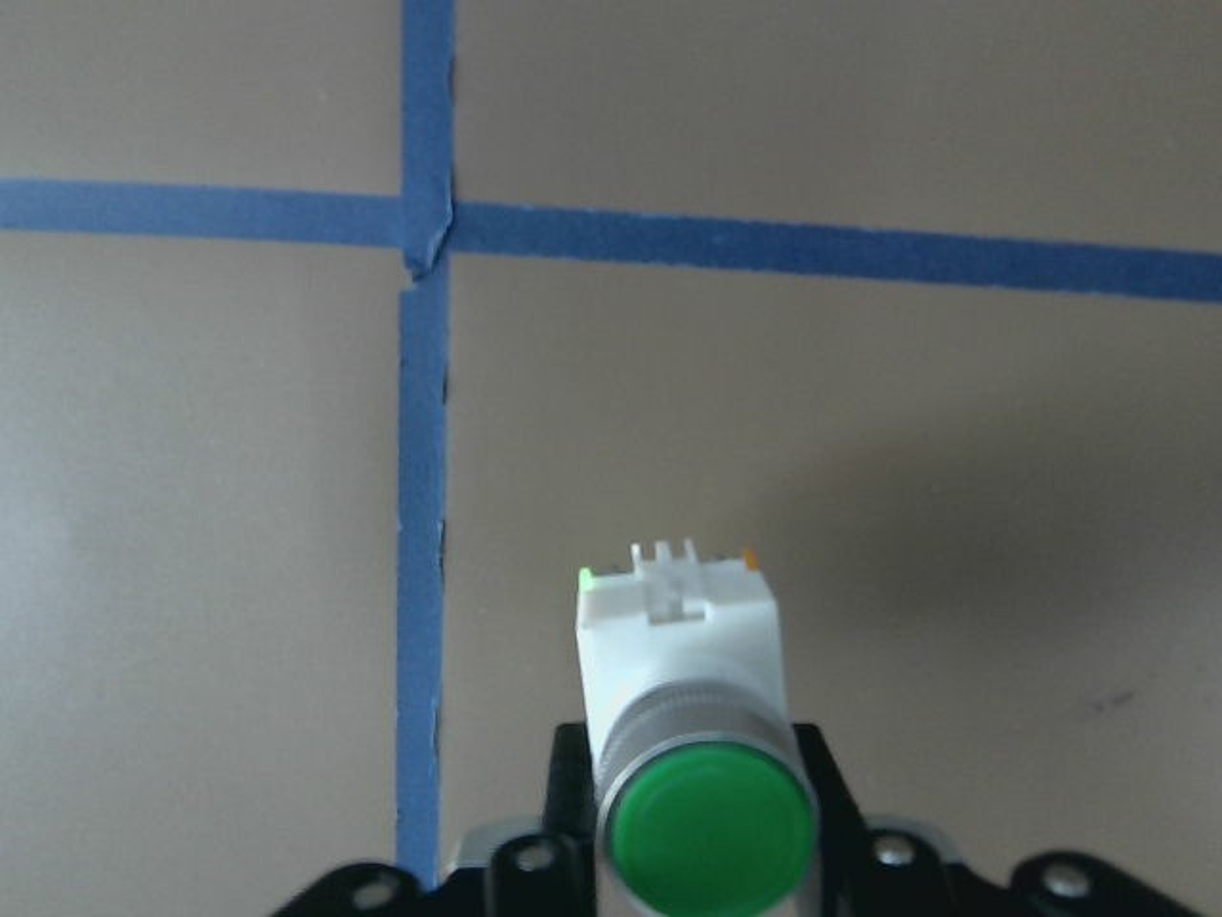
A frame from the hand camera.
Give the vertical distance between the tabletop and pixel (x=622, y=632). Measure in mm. 59 mm
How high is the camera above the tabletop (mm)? 179 mm
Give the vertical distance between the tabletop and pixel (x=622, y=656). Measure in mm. 60 mm
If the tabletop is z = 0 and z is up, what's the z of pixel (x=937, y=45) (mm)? 0 mm
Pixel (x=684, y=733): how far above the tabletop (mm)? 77 mm
